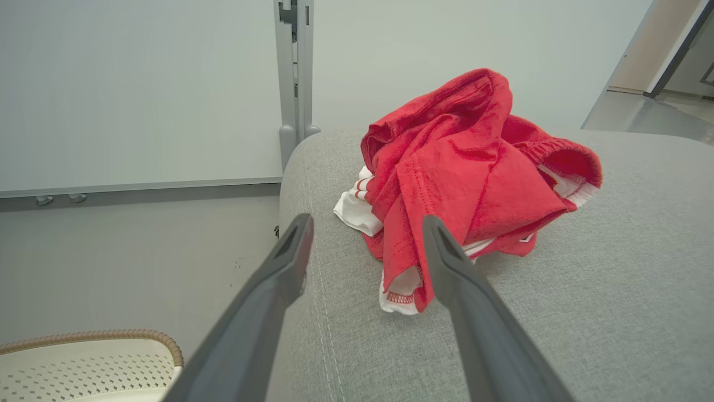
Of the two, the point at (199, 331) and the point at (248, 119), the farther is the point at (248, 119).
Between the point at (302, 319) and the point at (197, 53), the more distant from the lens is the point at (197, 53).
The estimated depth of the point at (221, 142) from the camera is 28 inches.
